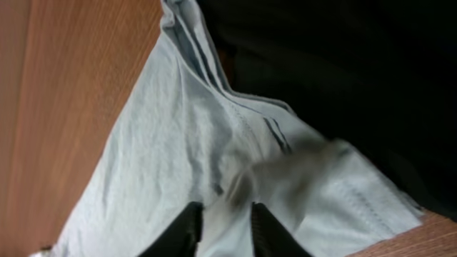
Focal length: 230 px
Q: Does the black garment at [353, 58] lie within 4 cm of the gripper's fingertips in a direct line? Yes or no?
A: No
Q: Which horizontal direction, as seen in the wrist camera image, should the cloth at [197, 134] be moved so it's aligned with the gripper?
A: Right
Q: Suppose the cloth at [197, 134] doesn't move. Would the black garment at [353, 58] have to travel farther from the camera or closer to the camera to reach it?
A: Farther
